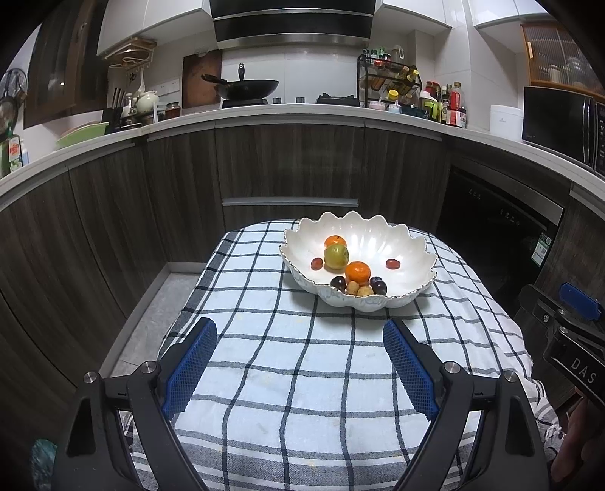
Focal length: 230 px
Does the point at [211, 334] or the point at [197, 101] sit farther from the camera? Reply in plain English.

I think the point at [197, 101].

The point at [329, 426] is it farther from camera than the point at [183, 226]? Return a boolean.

false

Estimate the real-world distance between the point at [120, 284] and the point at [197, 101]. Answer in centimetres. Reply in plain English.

Best guess: 114.6 cm.

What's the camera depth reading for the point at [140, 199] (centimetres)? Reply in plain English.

Close to 85.0 cm.

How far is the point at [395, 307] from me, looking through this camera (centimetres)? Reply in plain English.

It's about 32.3 cm away.

